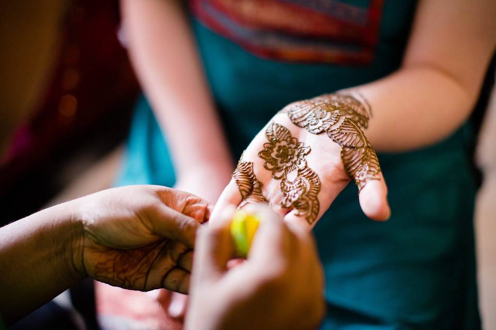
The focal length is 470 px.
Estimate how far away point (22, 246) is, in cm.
39.3
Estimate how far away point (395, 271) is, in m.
0.494
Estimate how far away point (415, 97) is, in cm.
46.6
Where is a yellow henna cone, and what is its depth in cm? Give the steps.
Pixel: (244, 231)
Edges: (241, 257), (246, 212)
Size in pixels = sqrt((246 - 241)**2 + (257 - 212)**2) = 45 px
Physical size ~ 3.2 cm
Depth = focal length * physical size / size in pixels = 470 * 3.2 / 45 = 33.4 cm
